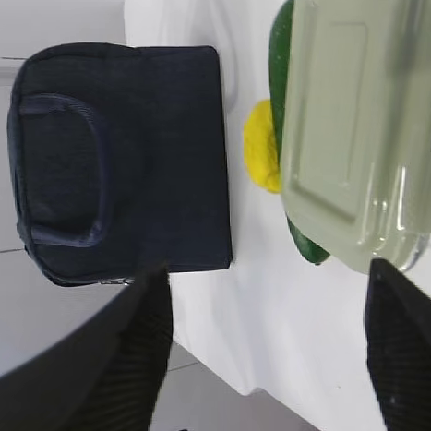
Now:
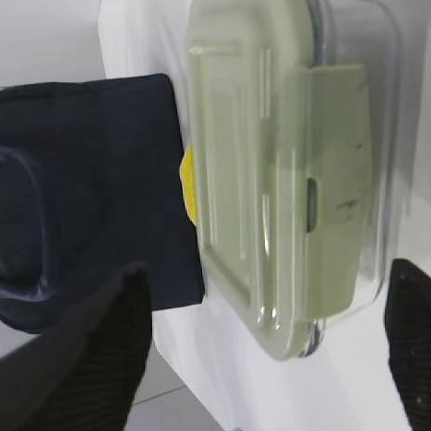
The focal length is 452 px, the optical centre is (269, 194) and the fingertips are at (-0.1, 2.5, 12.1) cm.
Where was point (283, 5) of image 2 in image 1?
out of view
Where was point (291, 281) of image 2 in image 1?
[409, 196]
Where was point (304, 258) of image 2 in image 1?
[426, 175]
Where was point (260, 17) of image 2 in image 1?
out of view
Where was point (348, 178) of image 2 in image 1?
out of view
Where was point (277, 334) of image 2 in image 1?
[383, 246]
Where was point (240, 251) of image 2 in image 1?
[342, 180]
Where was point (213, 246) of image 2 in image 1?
[301, 182]
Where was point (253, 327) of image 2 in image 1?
[353, 246]
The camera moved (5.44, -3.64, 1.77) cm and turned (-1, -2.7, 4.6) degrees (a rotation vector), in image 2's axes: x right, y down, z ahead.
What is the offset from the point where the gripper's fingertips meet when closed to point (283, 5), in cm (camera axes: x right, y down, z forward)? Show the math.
Same point in image 1: out of view, so can't triangulate
Depth ≈ 13.2 cm
Right of the camera = (x − centre x) × depth ÷ focal length = (283 − 269) × 13.2 ÷ 452 = 0.4 cm
Down from the camera = (y − centre y) × depth ÷ focal length = (5 − 194) × 13.2 ÷ 452 = -5.5 cm
From the fingertips = (right, down, depth) − fingertips = (0.4, -5.5, 13.2) − (-0.1, 2.5, 12.1) = (0.5, -8.0, 1.1) cm
Would the fingertips close on that exact spot? no
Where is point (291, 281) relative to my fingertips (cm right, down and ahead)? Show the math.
Same point in image 1: (409, 196)
Lens distortion: small
Without the rotation = (409, 196) rotated by (1, 2.7, -4.6) degrees = (432, 176)
Disparity in x = 432 − 291 = 141 px
Pixels from centre = 432 − 269 = 163 px
Depth = (focal length × move right − pixels from centre × move ahead) ÷ disparity = (452 × 5.44 − 163 × 1.77) ÷ 141 = (2458.88 − 288.51) ÷ 141 = 2170.37 ÷ 141 = 15.4 cm
Right of the camera = (x − centre x) × depth ÷ focal length = (291 − 269) × 15.4 ÷ 452 = 0.7 cm
Down from the camera = (y − centre y) × depth ÷ focal length = (281 − 194) × 15.4 ÷ 452 = 3.0 cm
From the fingertips = (right, down, depth) − fingertips = (0.7, 3.0, 15.4) − (-0.1, 2.5, 12.1) = (0.8, 0.5, 3.3) cm
Would the fingertips close on that exact spot? no
